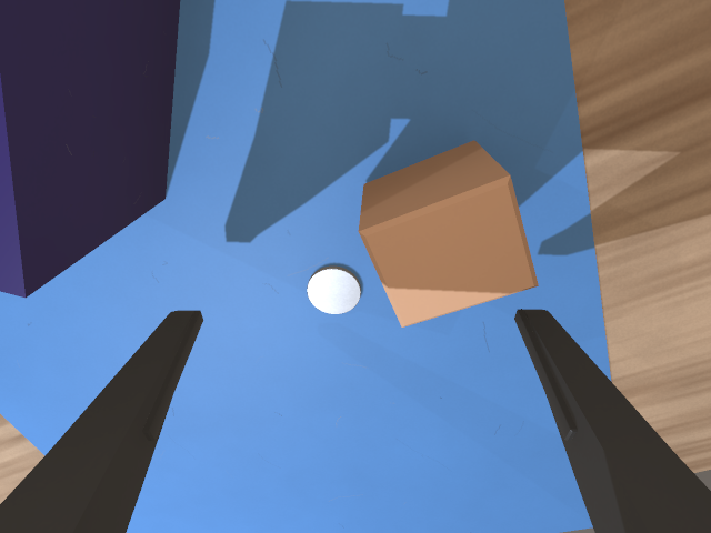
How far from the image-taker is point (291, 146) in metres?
0.121

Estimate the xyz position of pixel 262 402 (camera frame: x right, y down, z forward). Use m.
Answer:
(-0.039, 0.057, 0.171)

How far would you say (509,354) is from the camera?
0.501ft

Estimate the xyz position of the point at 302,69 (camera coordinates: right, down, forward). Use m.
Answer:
(-0.014, -0.053, 0.111)

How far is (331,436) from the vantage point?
0.179m

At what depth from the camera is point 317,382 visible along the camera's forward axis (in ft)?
0.539

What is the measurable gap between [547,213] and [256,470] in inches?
6.60

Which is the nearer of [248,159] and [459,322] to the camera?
[248,159]

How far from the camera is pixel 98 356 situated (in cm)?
16.4

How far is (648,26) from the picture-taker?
0.103 meters

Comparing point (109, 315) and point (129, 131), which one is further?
point (109, 315)

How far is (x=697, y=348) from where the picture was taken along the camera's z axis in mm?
148

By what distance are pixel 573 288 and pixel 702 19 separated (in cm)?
7.9

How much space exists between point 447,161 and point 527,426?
12.2 centimetres

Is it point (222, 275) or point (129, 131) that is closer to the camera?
point (129, 131)

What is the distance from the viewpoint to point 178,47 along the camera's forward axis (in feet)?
0.360

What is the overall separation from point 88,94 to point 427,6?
8.0 centimetres
